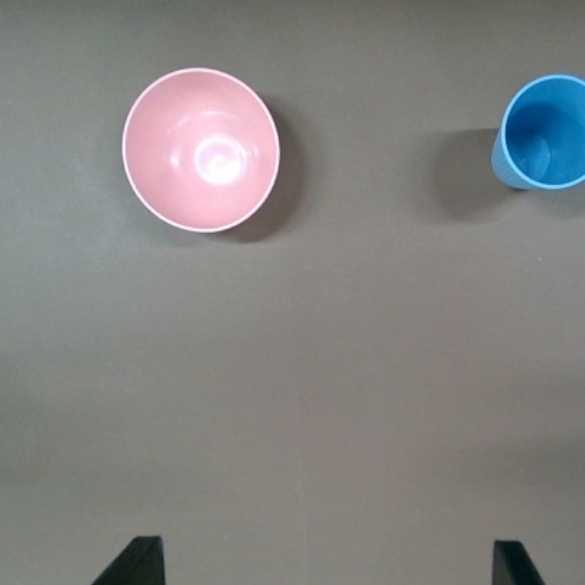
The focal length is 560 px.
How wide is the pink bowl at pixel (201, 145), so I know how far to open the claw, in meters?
approximately 0.136 meters

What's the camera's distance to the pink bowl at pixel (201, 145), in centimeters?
approximately 52.3 centimeters

